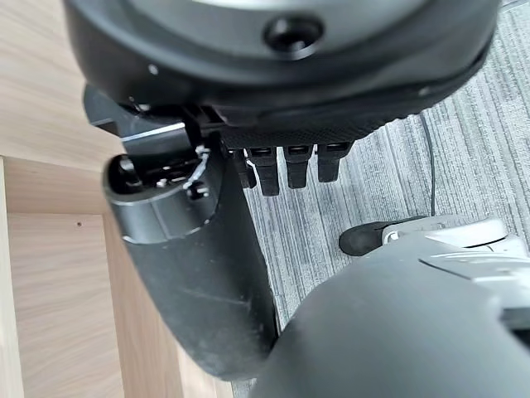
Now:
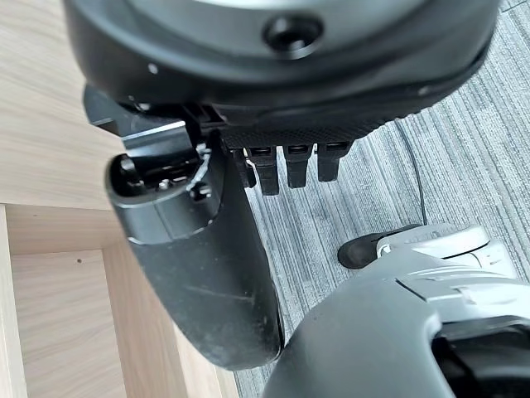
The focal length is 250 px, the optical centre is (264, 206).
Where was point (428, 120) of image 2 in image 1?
[450, 108]
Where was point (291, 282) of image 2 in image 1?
[289, 263]
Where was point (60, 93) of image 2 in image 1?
[61, 37]
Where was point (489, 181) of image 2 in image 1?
[505, 177]
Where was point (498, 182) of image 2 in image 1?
[514, 179]
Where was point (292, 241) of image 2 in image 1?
[294, 223]
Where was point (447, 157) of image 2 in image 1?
[465, 149]
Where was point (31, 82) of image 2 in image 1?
[31, 21]
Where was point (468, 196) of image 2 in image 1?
[481, 191]
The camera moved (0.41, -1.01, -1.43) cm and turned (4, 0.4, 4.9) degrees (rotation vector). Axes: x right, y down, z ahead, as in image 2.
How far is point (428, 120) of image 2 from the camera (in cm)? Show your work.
Same point in image 1: (450, 108)
Lens distortion: small
Corrected for the turn = (450, 108) rotated by (-4, -0.4, -4.9) degrees = (434, 113)
Shift in y = 113 - 120 = -7 px, too small to triangulate
Estimated depth ~ 54.4 cm
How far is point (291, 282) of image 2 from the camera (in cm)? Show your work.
Same point in image 1: (289, 263)
Lens distortion: small
Corrected for the turn = (289, 263) rotated by (-4, -0.4, -4.9) degrees = (293, 279)
Shift in y = 279 - 282 = -3 px, too small to triangulate
Estimated depth ~ 63.3 cm
